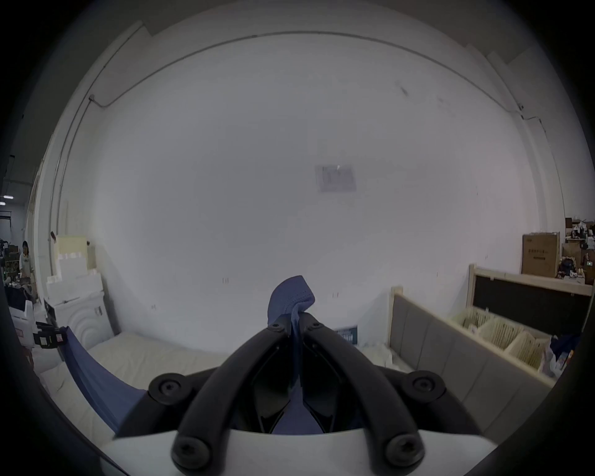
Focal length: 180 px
Input: Pixel [268, 108] is how far from pixel [398, 230] (centimeters)? No need to be exact.
Output: 111
Input: Is pixel [268, 108] in excess of 70 centimetres from the lens? Yes or no?
Output: yes
Input: Taking 180 centimetres as the threshold, is pixel [398, 230] beyond it from the camera? Yes or no?
Output: no
Input: In this picture, how far from the camera is pixel [356, 181] (centimeters)? No need to be exact.
Output: 93
